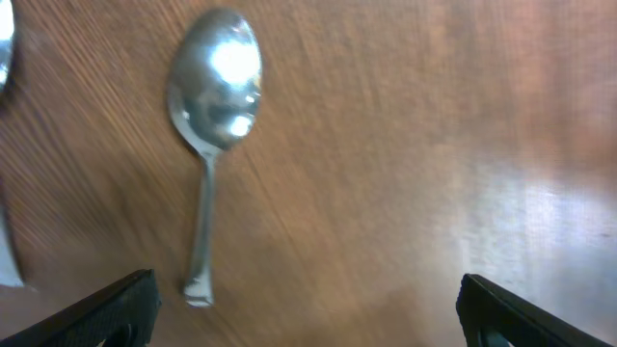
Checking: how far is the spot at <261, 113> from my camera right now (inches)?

~6.4 inches

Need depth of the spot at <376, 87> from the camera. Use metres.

~0.160 metres

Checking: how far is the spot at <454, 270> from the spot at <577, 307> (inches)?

~5.1 inches

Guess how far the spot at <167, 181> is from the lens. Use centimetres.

~17.6 centimetres

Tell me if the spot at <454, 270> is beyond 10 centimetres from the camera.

Yes

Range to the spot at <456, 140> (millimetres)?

~178 millimetres

